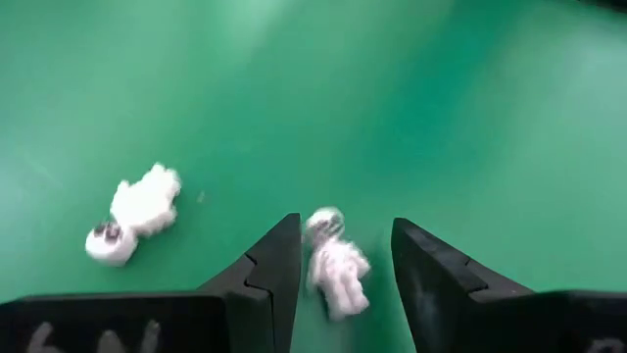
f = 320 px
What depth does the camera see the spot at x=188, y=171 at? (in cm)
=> The spot at x=188, y=171 sits about 13.1 centimeters away.
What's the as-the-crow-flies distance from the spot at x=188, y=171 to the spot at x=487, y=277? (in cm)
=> I get 11.3 centimeters.
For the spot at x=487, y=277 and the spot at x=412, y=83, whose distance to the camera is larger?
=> I'd go with the spot at x=412, y=83.
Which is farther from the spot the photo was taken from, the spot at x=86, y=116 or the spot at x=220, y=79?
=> The spot at x=220, y=79 is the more distant one.
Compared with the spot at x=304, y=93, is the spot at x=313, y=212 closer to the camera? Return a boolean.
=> true
